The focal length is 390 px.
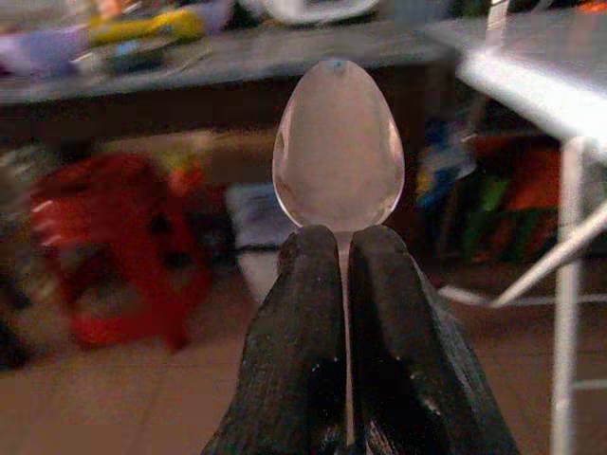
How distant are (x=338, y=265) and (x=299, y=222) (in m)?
0.05

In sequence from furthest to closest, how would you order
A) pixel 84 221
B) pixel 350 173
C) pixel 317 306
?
pixel 84 221 > pixel 350 173 > pixel 317 306

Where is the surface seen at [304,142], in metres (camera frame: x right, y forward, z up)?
(0.001, 0.125, 0.026)

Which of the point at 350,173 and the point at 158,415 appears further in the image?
the point at 158,415

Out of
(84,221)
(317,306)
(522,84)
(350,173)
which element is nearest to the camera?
(317,306)

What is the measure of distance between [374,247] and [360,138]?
5.3 centimetres

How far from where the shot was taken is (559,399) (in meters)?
0.68

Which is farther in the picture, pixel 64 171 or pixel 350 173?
pixel 64 171

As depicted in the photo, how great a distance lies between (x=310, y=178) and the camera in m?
0.12

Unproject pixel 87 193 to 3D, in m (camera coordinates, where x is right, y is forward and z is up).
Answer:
(-0.487, 0.865, 0.063)

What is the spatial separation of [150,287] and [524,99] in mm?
883

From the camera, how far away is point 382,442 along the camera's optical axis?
6.4 centimetres

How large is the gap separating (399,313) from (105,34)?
100.6 cm

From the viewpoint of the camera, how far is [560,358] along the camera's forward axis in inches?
26.77

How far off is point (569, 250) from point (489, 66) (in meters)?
0.36

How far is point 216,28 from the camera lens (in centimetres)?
98.9

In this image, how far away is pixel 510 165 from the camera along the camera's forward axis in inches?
39.52

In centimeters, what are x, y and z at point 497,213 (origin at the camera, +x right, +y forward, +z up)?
(52.0, 101.0, 2.1)

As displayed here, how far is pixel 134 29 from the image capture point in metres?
0.85

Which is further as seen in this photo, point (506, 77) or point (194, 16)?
point (194, 16)

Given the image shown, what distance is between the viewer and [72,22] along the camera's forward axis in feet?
3.58

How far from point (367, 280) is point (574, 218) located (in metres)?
0.70

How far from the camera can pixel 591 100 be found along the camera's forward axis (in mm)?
267
